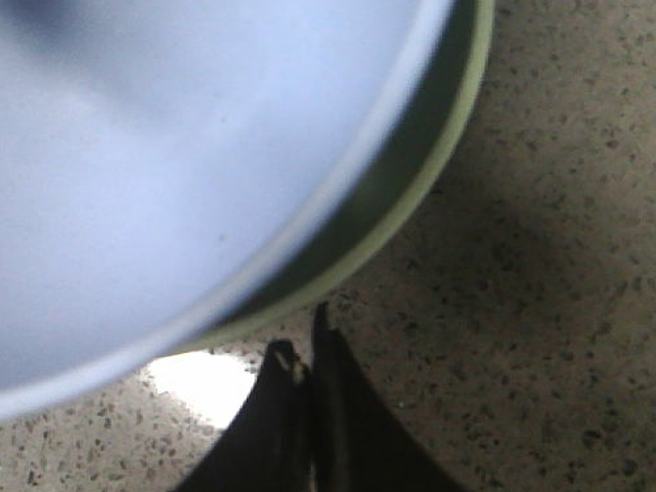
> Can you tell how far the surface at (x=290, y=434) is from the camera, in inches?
3.3in, roughly.
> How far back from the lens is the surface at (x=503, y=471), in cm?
Approximately 15.5cm.
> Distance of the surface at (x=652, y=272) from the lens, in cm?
15.9cm or so.
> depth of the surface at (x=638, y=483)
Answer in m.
It's roughly 0.153m from the lens.
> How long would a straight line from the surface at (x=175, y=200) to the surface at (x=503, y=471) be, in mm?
approx 97mm
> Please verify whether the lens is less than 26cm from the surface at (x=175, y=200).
Yes
